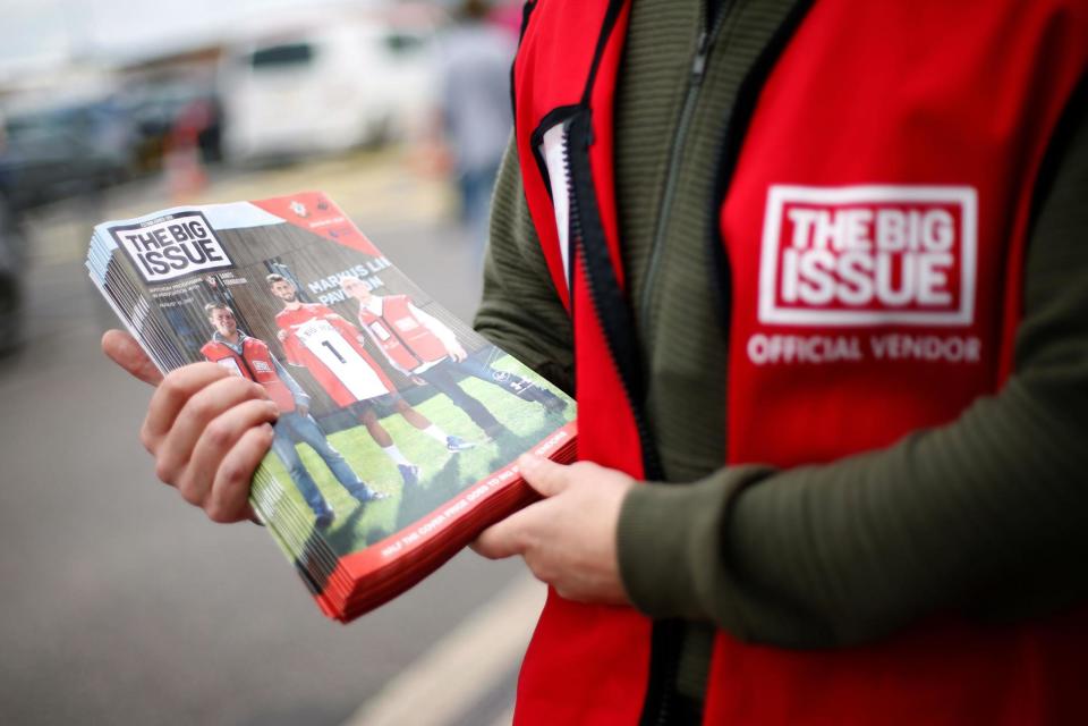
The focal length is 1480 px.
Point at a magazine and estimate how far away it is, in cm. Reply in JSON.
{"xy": [339, 386], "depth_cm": 98.0}
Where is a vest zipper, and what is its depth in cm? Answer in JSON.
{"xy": [603, 280], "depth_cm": 91.0}
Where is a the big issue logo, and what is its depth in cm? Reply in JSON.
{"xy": [867, 273], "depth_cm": 82.2}
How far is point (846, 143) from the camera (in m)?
0.825
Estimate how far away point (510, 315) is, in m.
1.105
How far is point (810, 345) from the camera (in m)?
0.832
